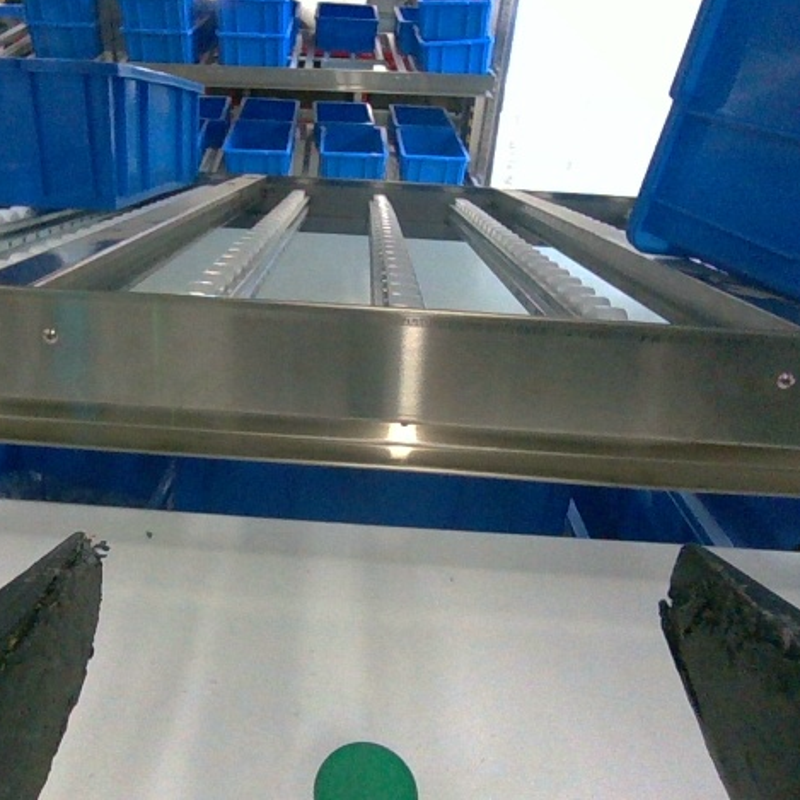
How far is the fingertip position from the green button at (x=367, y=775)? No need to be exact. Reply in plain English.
From the end effector fingertips to the green button at (x=367, y=775) it is 7 in.
